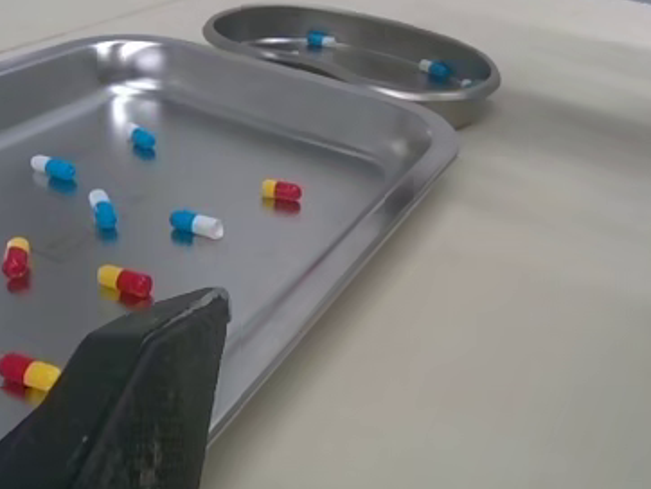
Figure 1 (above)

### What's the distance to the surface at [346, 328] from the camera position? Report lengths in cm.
around 23.7 cm

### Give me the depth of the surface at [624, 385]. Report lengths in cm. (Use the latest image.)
around 22.1 cm

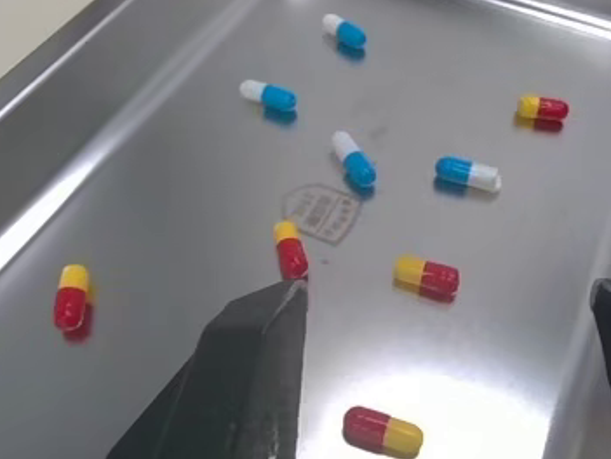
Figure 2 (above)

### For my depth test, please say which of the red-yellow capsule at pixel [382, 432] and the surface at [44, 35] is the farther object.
the surface at [44, 35]

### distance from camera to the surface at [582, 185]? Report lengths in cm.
around 21.1 cm

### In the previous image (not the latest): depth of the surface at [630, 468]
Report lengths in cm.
around 19.4 cm

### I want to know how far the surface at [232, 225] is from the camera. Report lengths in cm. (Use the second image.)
around 20.8 cm

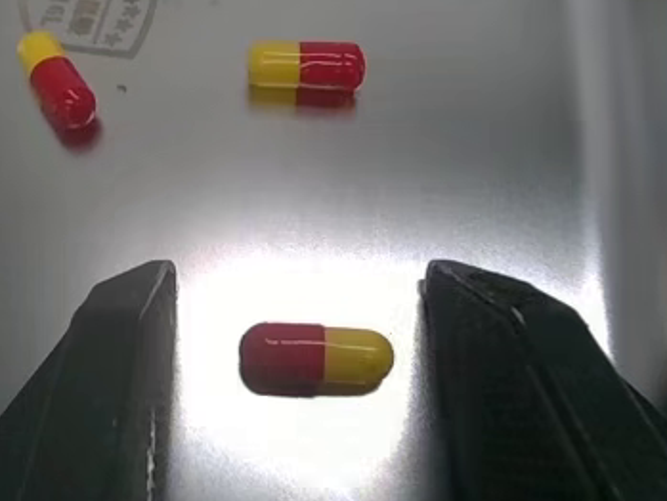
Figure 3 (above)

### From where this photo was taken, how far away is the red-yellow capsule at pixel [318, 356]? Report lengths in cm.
around 9.8 cm

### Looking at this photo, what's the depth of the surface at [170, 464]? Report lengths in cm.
around 9.4 cm

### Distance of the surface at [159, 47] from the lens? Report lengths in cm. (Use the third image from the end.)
around 38.2 cm

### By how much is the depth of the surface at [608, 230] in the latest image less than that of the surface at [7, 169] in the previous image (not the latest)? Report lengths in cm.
8.7 cm

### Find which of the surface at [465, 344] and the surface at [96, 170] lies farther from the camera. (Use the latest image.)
the surface at [96, 170]

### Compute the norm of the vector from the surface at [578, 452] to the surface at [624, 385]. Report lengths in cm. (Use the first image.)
around 3.7 cm

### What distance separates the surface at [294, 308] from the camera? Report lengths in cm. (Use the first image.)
around 20.8 cm

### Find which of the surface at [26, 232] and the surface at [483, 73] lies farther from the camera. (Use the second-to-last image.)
the surface at [483, 73]

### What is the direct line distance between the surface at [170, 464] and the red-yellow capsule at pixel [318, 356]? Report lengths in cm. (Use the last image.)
around 2.3 cm

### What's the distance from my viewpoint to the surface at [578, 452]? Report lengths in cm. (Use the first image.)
around 19.8 cm

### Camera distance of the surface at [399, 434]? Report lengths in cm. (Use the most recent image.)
around 9.9 cm

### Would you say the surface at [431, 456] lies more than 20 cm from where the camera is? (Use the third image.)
nope

